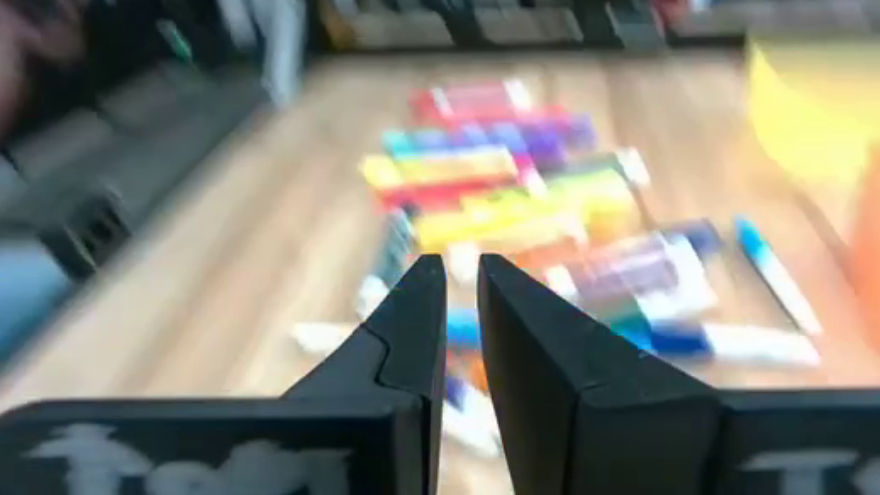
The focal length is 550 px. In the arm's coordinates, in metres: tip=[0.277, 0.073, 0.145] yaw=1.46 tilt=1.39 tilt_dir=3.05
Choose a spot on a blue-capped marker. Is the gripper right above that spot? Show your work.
Blue-capped marker: pixel (777, 277)
Going straight down, the gripper lands: below the picture
Error right in the picture ≈ 0.176 m
Error up in the picture ≈ 0.160 m
Picture right, in the arm's axes = (cos(yaw), sin(yaw)) = (cos(1.46), sin(1.46)) = (0.111, 0.994)
Picture up, in the arm's axes = (-sin(yaw), cos(yaw)) = (-0.994, 0.111)
Move = error right · picture right + error up · picture up = 0.176 · (0.111, 0.994) + 0.160 · (-0.994, 0.111) = (-0.140, 0.193) m
Target = tip + move = (0.277, 0.073) + (-0.140, 0.193) = (0.137, 0.266) m
Length of the move = √((-0.140)² + 0.193²) = 0.238 m
Lined up (within 0.02 m)? 0.238 ≥ 0.02, so no
